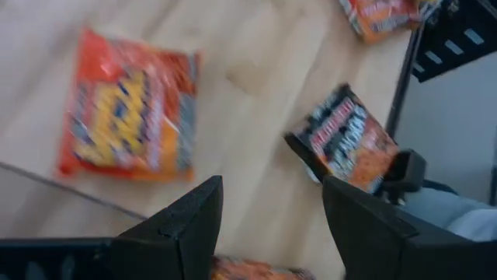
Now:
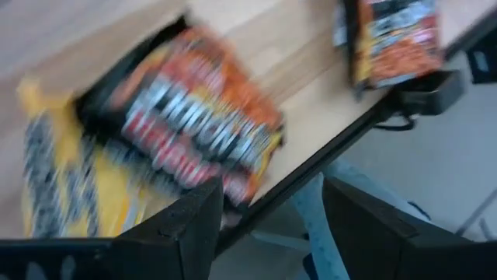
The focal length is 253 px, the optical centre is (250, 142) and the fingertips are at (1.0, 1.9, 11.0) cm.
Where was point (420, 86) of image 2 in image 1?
[392, 174]
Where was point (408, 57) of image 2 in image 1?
[370, 161]
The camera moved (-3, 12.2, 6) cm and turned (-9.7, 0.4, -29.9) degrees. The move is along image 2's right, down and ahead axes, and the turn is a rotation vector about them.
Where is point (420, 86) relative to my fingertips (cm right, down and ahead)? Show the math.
In image 1: (392, 174)
Lens distortion: small
Without the rotation = (392, 174) rotated by (9.7, -0.4, 29.9) degrees = (363, 197)
Parallax in y = 197 - 86 = 111 px
Pixels from centre = 197 - 142 = 55 px
Depth = (focal length * move down - pixels from centre * move ahead) / parallax = (253 * 12.2 - 55 * 6) / 111 = (3086.6 - 330) / 111 = 2756.6 / 111 = 24.8 cm
Right of the camera ~ 16.9 cm
Down from the camera ~ -5.6 cm
Offset = (right, down, depth) - fingertips = (16.9, -5.6, 24.8) - (1.0, 1.9, 11.0) = (15.9, -7.5, 13.8) cm
Would the fingertips close on that exact spot? no
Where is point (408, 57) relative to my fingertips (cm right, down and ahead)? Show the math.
In image 1: (370, 161)
Lens distortion: small
Without the rotation = (370, 161) rotated by (9.7, -0.4, 29.9) degrees = (352, 176)
Parallax in y = 176 - 57 = 119 px
Pixels from centre = 176 - 142 = 34 px
Depth = (focal length * move down - pixels from centre * move ahead) / parallax = (253 * 12.2 - 34 * 6) / 119 = (3086.6 - 204) / 119 = 2882.6 / 119 = 24.2 cm
Right of the camera ~ 15.3 cm
Down from the camera ~ -8.3 cm
Offset = (right, down, depth) - fingertips = (15.3, -8.3, 24.2) - (1.0, 1.9, 11.0) = (14.3, -10.2, 13.2) cm
Would the fingertips close on that exact spot? no
